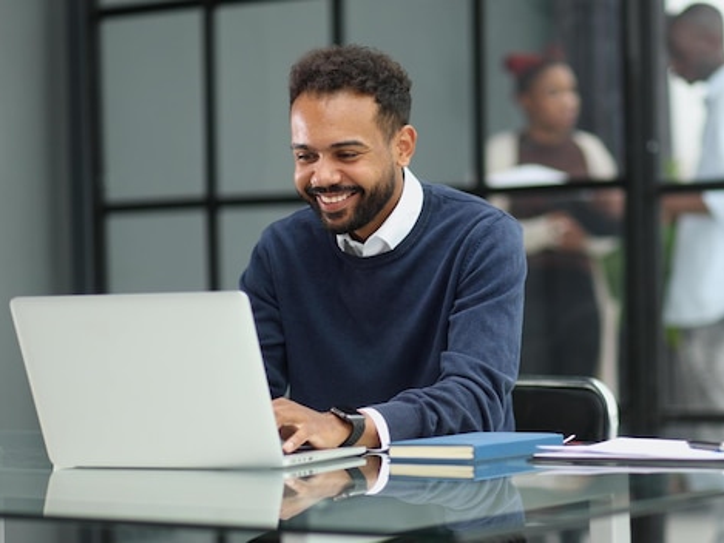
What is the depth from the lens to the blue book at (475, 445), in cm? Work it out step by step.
Edge pixels: (389, 445), (563, 444)
Real span across the line of sight ≈ 20.6 cm
Span in the image = sqrt((563 - 389)^2 + (445 - 444)^2) = 174 px
Focal length ≈ 3500 px
Distance from the camera = focal length * real span / span in the image = 3500 * 20.6 / 174 = 414.4 cm
